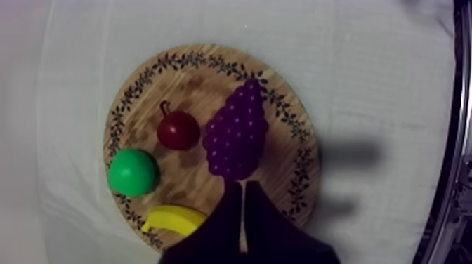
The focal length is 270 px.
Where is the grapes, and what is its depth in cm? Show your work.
Position in the image: (237, 134)
Edges: (210, 172), (263, 106)
Span in pixels = sqrt((263 - 210)^2 + (172 - 106)^2) = 85 px
Actual span: about 9.7 cm
Distance from the camera = focal length * actual span / span in pixels = 270 * 9.7 / 85 = 30.8 cm
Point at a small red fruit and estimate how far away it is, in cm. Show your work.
Position in the image: (177, 130)
Edges: (156, 130), (200, 130)
Span in pixels = 200 - 156 = 44 px
Actual span: about 5.7 cm
Distance from the camera = focal length * actual span / span in pixels = 270 * 5.7 / 44 = 35.0 cm
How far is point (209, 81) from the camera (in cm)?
34.6
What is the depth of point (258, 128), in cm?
30.0
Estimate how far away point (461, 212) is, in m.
0.253
